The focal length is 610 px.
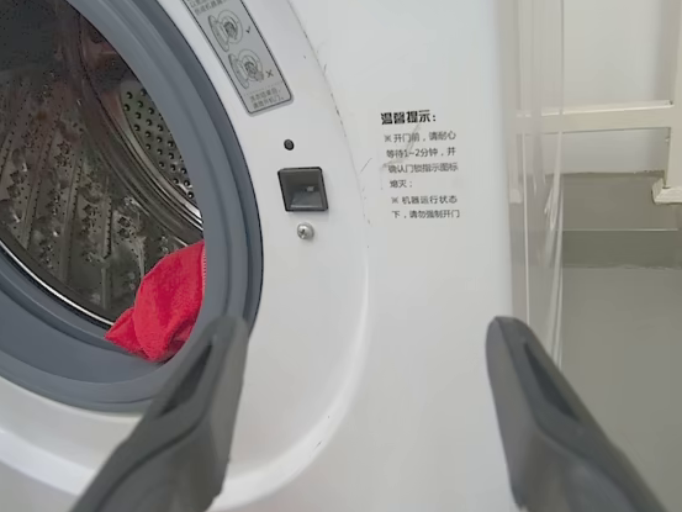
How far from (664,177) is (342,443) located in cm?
83.2

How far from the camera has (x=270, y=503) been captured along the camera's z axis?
0.365 m

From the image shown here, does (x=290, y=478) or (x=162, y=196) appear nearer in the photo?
(x=290, y=478)

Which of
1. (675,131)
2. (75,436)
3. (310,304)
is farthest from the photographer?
(675,131)

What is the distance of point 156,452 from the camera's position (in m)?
0.073

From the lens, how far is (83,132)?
2.131 ft

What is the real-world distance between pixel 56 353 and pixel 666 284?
2.752 ft

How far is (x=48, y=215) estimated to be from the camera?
0.603 meters

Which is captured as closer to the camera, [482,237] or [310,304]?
[482,237]

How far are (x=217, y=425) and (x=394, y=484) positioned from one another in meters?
0.258

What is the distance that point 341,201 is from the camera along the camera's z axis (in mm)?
266

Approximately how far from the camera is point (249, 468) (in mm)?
382

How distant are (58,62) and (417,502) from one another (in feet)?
1.830

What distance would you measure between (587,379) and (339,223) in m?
0.583

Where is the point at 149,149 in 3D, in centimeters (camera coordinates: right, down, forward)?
(-21.4, -11.8, 67.5)

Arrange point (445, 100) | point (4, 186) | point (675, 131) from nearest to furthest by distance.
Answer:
point (445, 100) < point (4, 186) < point (675, 131)

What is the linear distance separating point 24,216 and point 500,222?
0.507 meters

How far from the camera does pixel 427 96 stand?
0.704 feet

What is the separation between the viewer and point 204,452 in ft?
0.256

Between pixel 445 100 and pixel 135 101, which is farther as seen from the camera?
pixel 135 101

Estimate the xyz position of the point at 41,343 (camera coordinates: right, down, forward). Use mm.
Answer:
(-220, 65, 445)

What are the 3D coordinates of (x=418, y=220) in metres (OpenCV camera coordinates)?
(0.031, -0.014, 0.239)

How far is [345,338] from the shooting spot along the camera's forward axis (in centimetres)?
30.1
